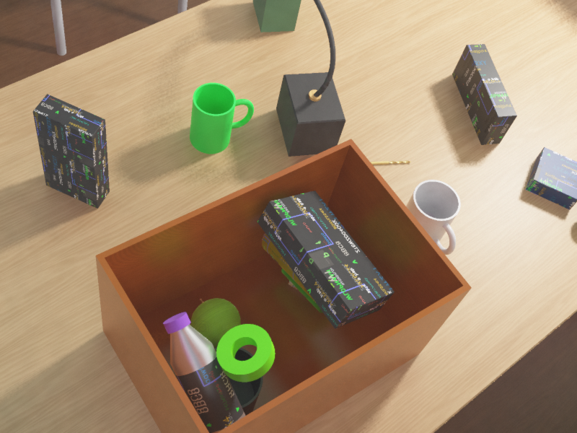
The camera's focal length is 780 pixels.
Question: Of the box at (483, 94) and the spot at pixel (256, 342), which lies nearer to the camera? Reply in plain English.
Answer: Looking at the box at (483, 94) and the spot at pixel (256, 342), what sits nearer the lens is the spot at pixel (256, 342).

Question: Of the spot at pixel (345, 232) and the spot at pixel (79, 94), which lies nearer to the camera? Reply in plain English.
Answer: Looking at the spot at pixel (345, 232) and the spot at pixel (79, 94), what sits nearer the lens is the spot at pixel (345, 232).

Question: Of the spot at pixel (257, 322) and the spot at pixel (177, 16), which lies nearer to the camera? Reply in plain English.
Answer: Looking at the spot at pixel (257, 322) and the spot at pixel (177, 16), what sits nearer the lens is the spot at pixel (257, 322).

Question: Now find how far the spot at pixel (79, 94) is from the mug at (436, 206). No need to be exact. Reply in plain English.
Answer: Taking depth into account, the mug at (436, 206) and the spot at pixel (79, 94) are 0.6 meters apart.

Question: how far is the spot at pixel (345, 232) from the box at (483, 94) in real life
No need to be exact. Reply in plain English.
Answer: The spot at pixel (345, 232) lies at a distance from the box at (483, 94) of about 0.5 meters.

Question: Please report the distance between the lens and the mug at (436, 206). No need to be exact. Reply in plain English.
Answer: The distance from the camera to the mug at (436, 206) is 1.3 meters.

